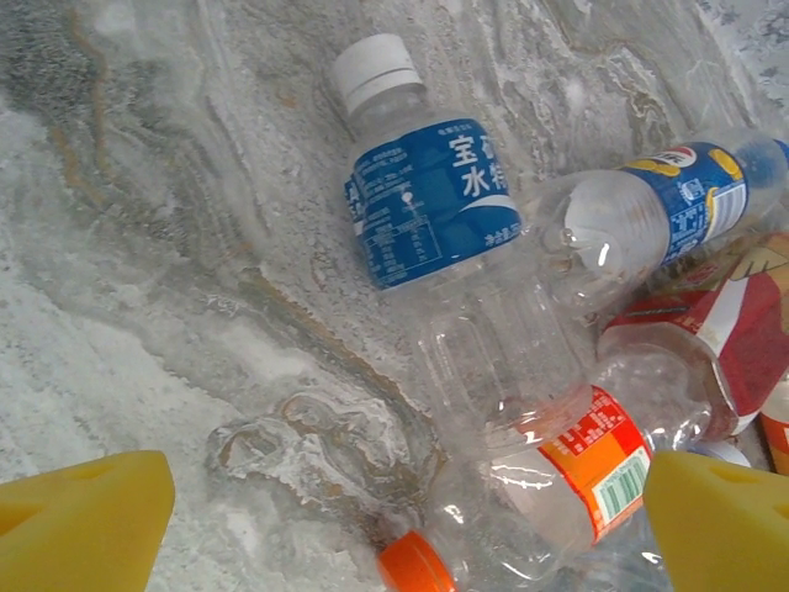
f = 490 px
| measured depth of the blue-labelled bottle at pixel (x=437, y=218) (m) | 0.162 |
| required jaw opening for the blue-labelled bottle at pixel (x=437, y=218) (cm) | 5.9 |
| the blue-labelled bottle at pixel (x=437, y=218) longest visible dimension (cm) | 16.3 |
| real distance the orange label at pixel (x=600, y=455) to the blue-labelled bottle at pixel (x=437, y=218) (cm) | 11.2 |
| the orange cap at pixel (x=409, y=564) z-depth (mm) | 169 |
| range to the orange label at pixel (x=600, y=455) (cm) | 18.7 |
